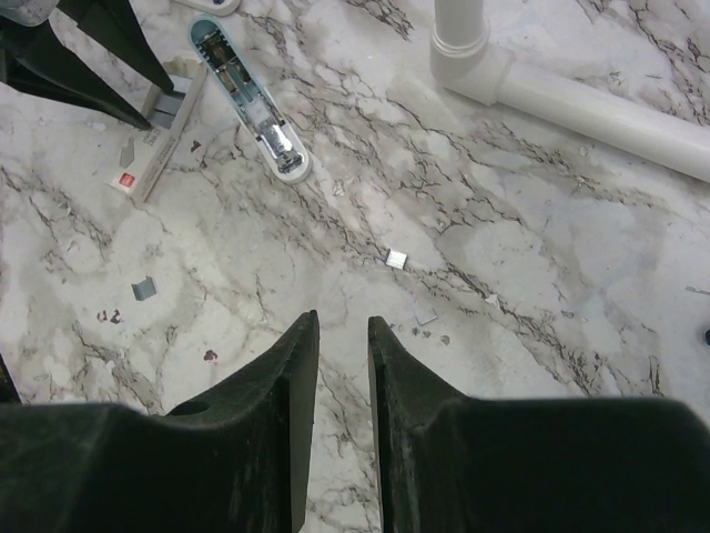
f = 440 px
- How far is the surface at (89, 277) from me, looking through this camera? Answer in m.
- About 0.318 meters.
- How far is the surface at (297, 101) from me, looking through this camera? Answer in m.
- About 0.310 meters.
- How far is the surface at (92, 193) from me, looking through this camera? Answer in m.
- About 0.329 meters.
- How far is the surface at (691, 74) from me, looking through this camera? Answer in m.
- About 0.266 meters.
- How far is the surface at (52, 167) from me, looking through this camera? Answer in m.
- About 0.339 meters.
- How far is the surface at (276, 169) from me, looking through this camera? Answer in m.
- About 0.297 meters.
